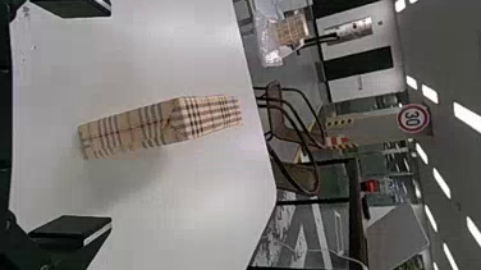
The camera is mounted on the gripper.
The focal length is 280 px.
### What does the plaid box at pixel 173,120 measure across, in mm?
roughly 28 mm

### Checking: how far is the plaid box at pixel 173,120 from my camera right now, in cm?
I'd estimate 18.6 cm.

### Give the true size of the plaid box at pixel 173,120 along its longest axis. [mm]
Roughly 136 mm at its longest.

